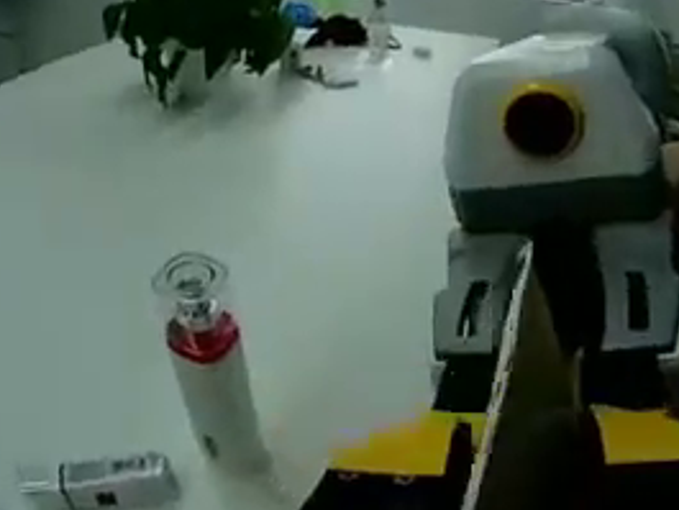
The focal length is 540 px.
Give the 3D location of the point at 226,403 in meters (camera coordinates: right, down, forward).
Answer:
(-0.076, 0.095, 0.334)

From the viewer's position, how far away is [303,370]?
1.549ft

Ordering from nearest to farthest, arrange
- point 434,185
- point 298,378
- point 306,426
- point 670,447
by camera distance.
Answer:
point 670,447
point 306,426
point 298,378
point 434,185

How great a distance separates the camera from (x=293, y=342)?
501 mm

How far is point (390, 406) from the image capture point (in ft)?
1.436

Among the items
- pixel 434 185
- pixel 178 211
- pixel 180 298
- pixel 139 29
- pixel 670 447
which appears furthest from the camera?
pixel 139 29

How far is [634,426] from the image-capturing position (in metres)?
0.087

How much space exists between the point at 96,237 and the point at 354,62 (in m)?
0.918

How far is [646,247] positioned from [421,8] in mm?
2331

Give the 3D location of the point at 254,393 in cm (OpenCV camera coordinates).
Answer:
(-7.6, 11.6, 44.7)

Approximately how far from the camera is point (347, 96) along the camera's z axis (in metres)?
1.105

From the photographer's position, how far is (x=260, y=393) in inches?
17.65

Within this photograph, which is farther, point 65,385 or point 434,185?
point 434,185

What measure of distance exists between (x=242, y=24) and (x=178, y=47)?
0.134 meters

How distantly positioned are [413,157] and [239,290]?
42.1 cm

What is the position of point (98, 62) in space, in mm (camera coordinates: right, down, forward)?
(-676, -461, 1287)

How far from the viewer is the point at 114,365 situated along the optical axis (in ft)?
1.514

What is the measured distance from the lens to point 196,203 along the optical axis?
70.4cm

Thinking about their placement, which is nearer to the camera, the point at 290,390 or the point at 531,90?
the point at 531,90

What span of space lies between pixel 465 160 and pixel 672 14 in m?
2.445

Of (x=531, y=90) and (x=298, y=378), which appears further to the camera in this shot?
(x=298, y=378)

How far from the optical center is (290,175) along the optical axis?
2.589ft

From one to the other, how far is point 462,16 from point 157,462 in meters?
2.292
